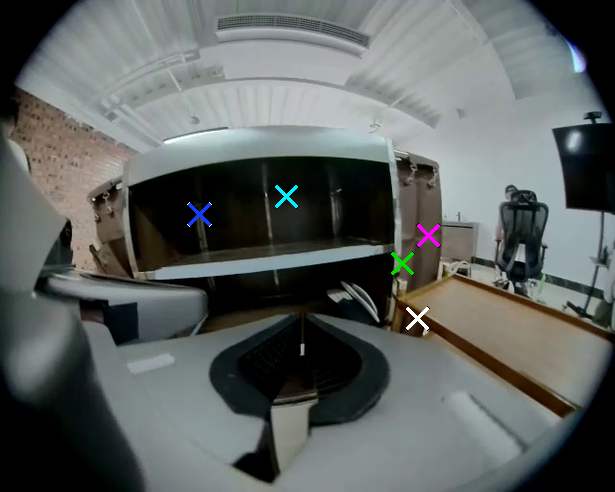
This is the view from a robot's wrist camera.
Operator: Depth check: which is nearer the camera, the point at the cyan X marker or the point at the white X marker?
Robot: The point at the white X marker
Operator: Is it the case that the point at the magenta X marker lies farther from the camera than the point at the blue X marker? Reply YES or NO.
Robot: NO
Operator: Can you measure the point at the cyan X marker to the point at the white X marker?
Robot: 70.1 cm
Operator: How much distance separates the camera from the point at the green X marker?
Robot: 45.7 cm
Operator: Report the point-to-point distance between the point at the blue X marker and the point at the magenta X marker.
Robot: 101.7 cm
